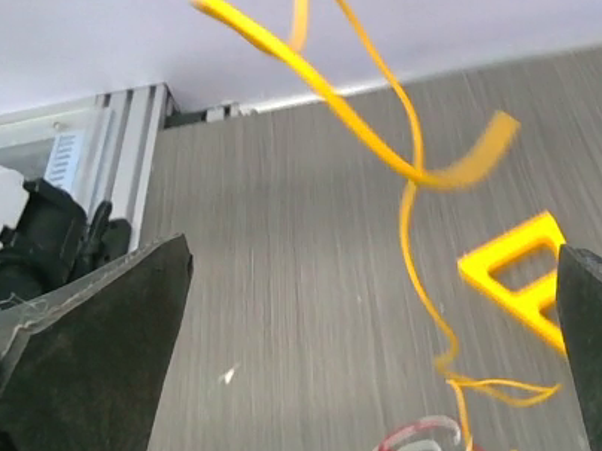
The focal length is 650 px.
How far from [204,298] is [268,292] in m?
0.061

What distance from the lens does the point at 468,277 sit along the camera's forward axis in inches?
21.46

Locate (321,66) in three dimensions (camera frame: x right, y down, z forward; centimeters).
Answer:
(2.6, -19.8, 79.1)

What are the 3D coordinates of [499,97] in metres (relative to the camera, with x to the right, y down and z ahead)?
(0.215, -0.138, 0.669)

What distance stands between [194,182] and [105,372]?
23.86 inches

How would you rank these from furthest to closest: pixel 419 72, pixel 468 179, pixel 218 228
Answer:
1. pixel 419 72
2. pixel 218 228
3. pixel 468 179

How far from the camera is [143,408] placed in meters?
0.132

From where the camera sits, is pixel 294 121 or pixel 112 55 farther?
pixel 112 55

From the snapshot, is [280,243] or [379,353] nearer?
[379,353]

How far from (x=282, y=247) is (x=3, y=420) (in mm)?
542

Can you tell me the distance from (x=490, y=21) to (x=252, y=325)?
455 millimetres

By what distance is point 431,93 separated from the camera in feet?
2.294

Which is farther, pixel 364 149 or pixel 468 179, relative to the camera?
pixel 364 149

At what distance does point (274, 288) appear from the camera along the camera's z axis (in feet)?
1.975

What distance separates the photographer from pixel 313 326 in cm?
56.7

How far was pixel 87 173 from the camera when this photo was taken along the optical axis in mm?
759

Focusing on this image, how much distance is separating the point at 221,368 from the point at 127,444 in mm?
452

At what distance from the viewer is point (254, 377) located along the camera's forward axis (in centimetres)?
55.5

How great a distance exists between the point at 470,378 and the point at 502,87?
33.6 centimetres

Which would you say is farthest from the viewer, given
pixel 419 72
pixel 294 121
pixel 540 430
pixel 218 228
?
pixel 419 72

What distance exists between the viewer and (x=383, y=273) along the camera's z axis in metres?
0.579

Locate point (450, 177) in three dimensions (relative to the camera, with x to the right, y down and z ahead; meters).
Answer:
(0.148, -0.047, 0.623)

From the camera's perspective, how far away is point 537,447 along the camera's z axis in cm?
45.9
